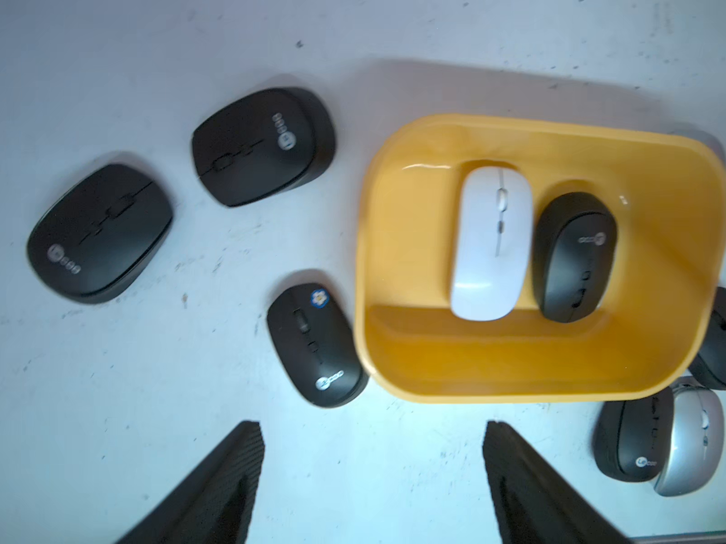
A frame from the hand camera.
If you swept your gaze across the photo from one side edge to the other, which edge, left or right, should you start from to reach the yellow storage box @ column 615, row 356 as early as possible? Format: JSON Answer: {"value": "right"}
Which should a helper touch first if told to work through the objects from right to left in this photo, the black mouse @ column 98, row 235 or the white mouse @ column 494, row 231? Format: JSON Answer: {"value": "the white mouse"}
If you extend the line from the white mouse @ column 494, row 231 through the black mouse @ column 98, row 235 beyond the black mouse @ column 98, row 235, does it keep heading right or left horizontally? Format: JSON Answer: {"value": "left"}
